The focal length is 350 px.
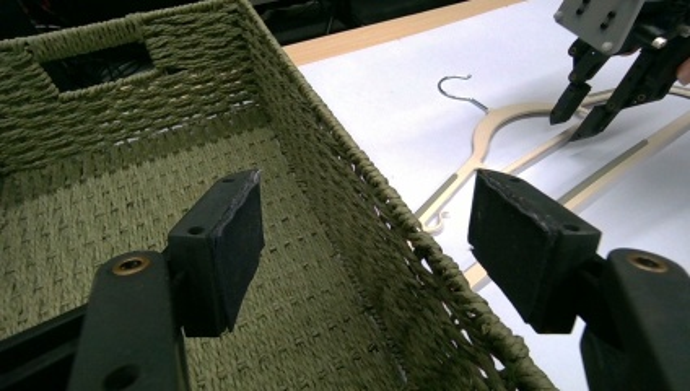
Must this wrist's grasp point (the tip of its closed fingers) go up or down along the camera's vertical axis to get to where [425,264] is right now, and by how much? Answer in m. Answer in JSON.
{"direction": "down", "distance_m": 0.022}

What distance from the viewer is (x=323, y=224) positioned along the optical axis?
292 millimetres

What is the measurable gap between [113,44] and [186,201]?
14.4cm

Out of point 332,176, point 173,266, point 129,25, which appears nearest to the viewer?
point 173,266

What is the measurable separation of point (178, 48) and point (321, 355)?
0.290 m

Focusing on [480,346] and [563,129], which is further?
[563,129]

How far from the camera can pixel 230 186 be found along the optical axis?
0.094m

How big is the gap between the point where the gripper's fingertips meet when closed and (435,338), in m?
0.082

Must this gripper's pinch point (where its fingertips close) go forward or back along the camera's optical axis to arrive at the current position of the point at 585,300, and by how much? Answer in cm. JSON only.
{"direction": "back", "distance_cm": 3.9}

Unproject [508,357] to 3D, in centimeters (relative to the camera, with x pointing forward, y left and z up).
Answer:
(11.3, -5.3, -5.2)

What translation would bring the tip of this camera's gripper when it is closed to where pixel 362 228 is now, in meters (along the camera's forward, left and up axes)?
(0.095, 0.000, -0.012)

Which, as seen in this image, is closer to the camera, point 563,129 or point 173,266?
point 173,266

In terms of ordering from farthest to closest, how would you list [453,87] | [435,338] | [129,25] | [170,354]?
[453,87] > [129,25] > [435,338] > [170,354]

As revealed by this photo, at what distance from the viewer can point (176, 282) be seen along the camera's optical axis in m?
0.071

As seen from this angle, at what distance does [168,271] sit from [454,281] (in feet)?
0.329

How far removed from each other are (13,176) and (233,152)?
204 millimetres

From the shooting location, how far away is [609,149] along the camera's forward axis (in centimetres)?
34.6

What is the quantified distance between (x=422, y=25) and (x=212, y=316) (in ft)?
1.819

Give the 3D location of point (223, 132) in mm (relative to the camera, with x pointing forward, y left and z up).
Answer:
(368, 127, 66)

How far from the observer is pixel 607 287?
6.7 centimetres

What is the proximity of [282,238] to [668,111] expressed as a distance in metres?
0.432

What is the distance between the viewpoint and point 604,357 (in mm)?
67

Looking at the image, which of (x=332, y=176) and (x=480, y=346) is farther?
(x=332, y=176)

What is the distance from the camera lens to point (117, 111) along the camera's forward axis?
0.335 meters

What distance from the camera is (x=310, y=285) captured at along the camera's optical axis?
0.849 feet

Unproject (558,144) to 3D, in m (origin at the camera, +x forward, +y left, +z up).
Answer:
(0.350, -0.213, 0.051)

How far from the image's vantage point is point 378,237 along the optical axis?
18.9 centimetres
